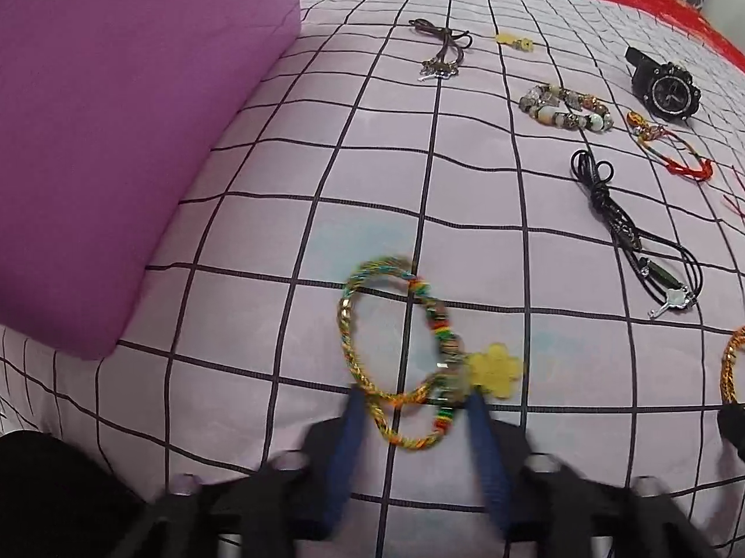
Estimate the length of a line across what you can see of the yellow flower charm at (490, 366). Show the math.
Real size ≈ 2.0 cm
Endpoints: (469, 355), (516, 379)
Size in pixels = √((516 − 469)² + (379 − 355)²) = 53 px
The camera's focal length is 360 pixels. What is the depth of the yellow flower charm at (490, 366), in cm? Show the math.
Depth = focal length × real size / size in pixels = 360 × 2.0 / 53 = 13.6 cm
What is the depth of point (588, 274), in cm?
14.4
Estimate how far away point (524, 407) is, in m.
0.122
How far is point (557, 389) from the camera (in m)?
0.124
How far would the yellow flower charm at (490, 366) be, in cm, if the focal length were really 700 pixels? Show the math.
Depth = focal length × real size / size in pixels = 700 × 2.0 / 53 = 26.4 cm
